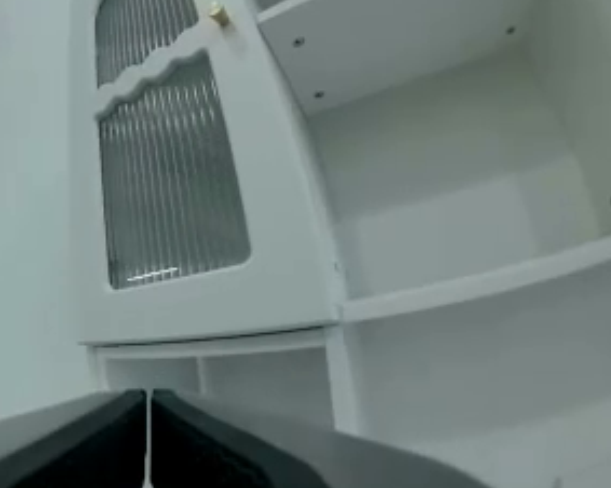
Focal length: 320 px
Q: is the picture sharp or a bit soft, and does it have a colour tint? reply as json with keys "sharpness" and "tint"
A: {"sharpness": "a bit soft", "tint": "slightly green"}
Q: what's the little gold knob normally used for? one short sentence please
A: it's used for pulling the door open or pushing it shut.
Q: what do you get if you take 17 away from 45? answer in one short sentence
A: 45 minus 17 is 28.
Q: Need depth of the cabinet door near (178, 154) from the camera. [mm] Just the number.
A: 319
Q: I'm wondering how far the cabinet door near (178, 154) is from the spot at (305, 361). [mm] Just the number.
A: 357
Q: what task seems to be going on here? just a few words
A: maybe opening or closing a cabinet
